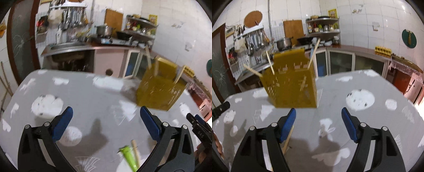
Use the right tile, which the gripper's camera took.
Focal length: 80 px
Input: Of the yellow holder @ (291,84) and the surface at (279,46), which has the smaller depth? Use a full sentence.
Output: For the yellow holder @ (291,84) versus the surface at (279,46), closer to the camera is the yellow holder @ (291,84).
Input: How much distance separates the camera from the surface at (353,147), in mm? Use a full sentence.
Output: In camera coordinates, the surface at (353,147) has a depth of 130 mm.
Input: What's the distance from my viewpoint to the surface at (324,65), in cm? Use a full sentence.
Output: In this image, the depth of the surface at (324,65) is roughly 151.2 cm.
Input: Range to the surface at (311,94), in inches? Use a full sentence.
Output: Along the camera's viewing axis, the surface at (311,94) is 8.6 in out.
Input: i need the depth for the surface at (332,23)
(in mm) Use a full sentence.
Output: The surface at (332,23) is at a depth of 1432 mm.
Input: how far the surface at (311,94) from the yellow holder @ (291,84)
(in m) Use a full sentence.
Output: The distance from the surface at (311,94) to the yellow holder @ (291,84) is 0.059 m.
